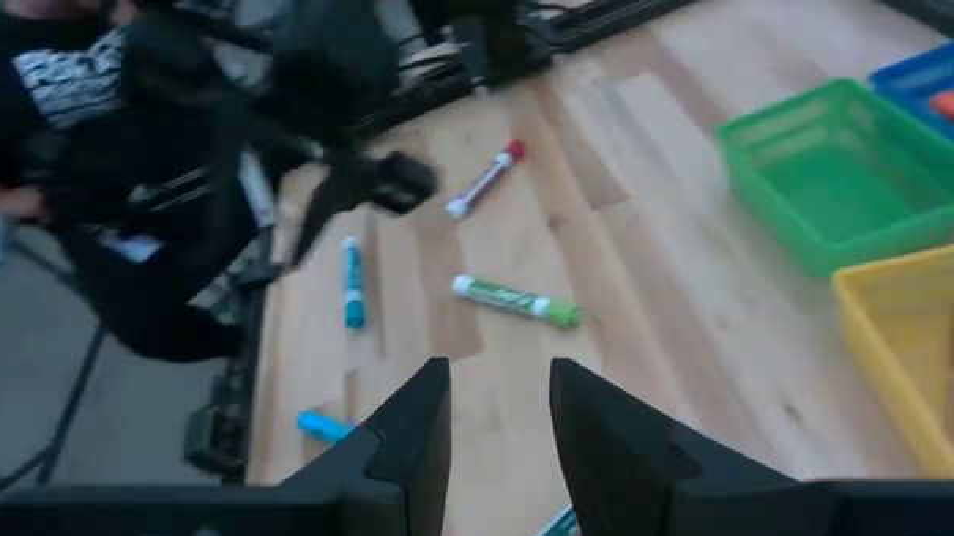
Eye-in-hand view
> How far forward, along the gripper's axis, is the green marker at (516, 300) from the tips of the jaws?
31.0 cm
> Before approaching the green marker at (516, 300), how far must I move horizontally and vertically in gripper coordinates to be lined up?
Right: 4.5 cm; down: 10.9 cm
